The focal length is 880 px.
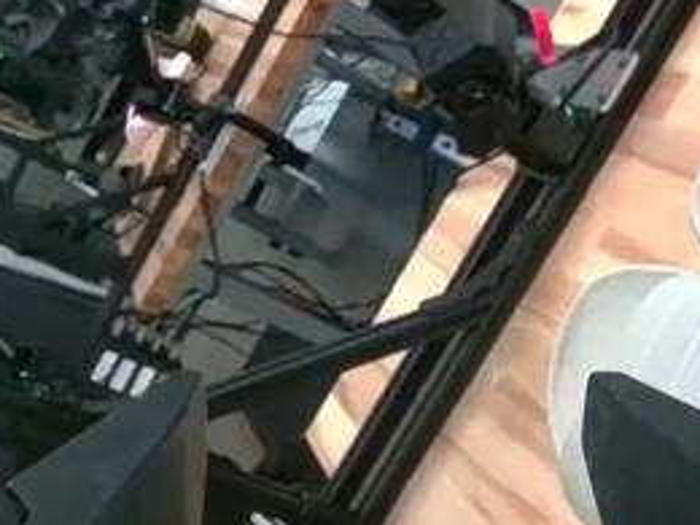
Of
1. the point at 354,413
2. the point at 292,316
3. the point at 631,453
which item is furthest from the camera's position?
the point at 292,316

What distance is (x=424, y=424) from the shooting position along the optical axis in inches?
28.08

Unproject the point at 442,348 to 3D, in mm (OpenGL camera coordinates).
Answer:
(77, -71, -732)

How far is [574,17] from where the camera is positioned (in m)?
0.81

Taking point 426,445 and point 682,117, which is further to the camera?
point 426,445

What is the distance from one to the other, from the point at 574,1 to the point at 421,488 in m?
0.47

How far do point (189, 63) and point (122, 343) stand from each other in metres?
0.71

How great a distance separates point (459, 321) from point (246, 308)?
45.83 inches

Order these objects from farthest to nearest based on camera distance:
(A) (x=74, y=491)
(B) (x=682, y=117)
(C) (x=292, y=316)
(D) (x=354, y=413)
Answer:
(C) (x=292, y=316), (D) (x=354, y=413), (B) (x=682, y=117), (A) (x=74, y=491)

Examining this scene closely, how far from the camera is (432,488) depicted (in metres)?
0.69

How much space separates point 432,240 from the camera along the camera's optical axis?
2.815 feet

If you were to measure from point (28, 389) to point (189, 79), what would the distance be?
1557 millimetres

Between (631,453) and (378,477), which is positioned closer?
(631,453)

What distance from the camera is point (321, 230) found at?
297.3 cm

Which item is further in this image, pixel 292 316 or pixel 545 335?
pixel 292 316

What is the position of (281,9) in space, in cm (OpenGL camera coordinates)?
(-13.6, 49.8, -171.8)

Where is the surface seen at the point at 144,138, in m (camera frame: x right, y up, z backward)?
(-0.478, 0.287, -2.020)

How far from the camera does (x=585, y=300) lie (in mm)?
359

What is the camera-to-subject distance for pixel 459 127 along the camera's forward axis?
0.66 meters

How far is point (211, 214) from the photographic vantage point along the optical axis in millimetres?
1684

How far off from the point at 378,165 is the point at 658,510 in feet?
8.90

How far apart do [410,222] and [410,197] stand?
9.4cm

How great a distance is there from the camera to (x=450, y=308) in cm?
68.8
